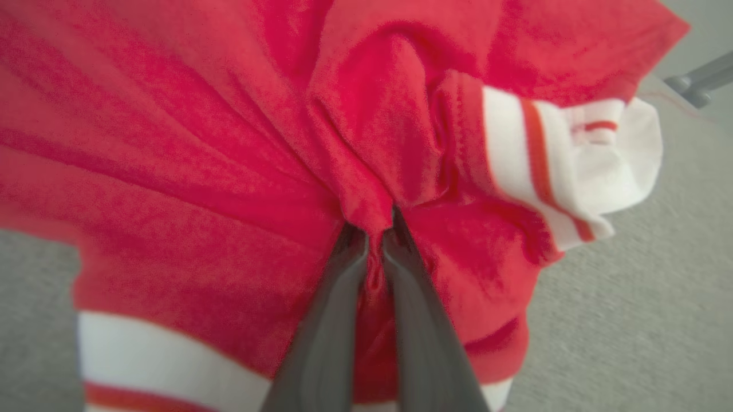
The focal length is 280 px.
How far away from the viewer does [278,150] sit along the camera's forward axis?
0.304ft

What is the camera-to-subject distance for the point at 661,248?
119mm

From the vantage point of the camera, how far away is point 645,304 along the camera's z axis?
110 millimetres

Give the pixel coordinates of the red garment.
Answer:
[201, 143]

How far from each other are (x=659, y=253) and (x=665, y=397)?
5.9cm

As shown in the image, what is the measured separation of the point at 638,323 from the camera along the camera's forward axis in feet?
0.349

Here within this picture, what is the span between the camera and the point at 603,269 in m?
0.108

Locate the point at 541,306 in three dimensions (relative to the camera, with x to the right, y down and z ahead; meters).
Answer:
(0.062, 0.039, 0.098)

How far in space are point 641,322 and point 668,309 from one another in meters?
0.019

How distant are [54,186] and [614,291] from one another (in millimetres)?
193

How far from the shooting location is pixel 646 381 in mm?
101

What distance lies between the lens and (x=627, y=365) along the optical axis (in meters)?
0.101

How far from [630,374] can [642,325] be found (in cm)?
2.0

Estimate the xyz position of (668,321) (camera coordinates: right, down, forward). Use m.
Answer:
(0.129, 0.053, 0.111)

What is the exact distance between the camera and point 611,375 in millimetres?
98
